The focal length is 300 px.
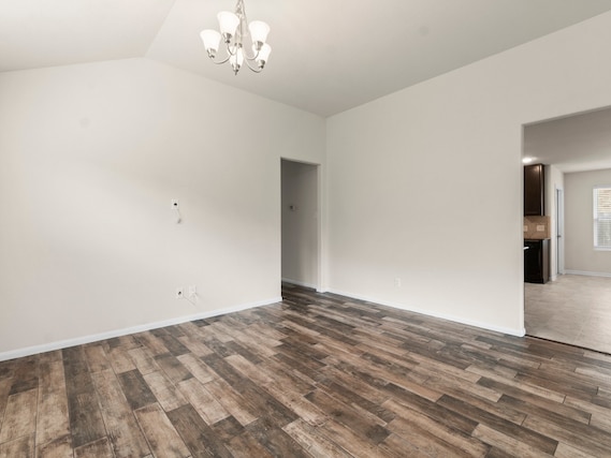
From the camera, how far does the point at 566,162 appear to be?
618 cm

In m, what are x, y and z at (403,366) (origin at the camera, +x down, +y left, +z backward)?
(1.18, -0.84, -2.52)

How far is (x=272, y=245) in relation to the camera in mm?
4556

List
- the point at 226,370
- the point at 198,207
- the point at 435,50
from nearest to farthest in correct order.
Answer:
1. the point at 226,370
2. the point at 435,50
3. the point at 198,207

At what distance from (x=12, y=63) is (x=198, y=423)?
11.1 ft

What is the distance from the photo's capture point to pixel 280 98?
444 centimetres

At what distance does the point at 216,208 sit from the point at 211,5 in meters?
2.20

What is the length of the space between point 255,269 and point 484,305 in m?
2.98

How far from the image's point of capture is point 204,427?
1797mm

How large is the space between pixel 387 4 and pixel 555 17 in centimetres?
154

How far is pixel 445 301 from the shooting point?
3.72 metres

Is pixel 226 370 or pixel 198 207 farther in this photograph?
pixel 198 207

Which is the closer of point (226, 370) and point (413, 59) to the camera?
point (226, 370)

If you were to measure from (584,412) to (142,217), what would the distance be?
13.7 feet

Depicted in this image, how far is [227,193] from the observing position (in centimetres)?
407

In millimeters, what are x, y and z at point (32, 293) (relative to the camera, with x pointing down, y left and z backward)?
(613, 2592, -2839)

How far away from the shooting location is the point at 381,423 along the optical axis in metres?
1.82

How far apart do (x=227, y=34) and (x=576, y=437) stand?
10.9ft

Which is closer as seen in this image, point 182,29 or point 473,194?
point 182,29

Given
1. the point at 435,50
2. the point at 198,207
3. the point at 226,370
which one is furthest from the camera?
the point at 198,207

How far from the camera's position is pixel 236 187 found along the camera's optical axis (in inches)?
164

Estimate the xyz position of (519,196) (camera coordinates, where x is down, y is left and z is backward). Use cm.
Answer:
(-34, -226, -311)

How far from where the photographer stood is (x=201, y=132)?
3.84 meters
